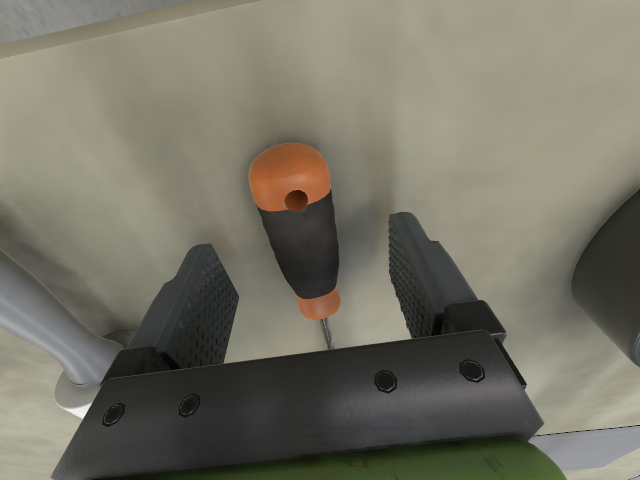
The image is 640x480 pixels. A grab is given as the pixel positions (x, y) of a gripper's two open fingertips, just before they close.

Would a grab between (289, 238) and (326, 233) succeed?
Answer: No

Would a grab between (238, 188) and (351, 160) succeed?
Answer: Yes

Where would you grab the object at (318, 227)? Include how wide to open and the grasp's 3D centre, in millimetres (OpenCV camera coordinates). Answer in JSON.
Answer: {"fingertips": [[259, 243], [357, 228]], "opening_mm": 52, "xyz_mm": [-6, -2, 141]}

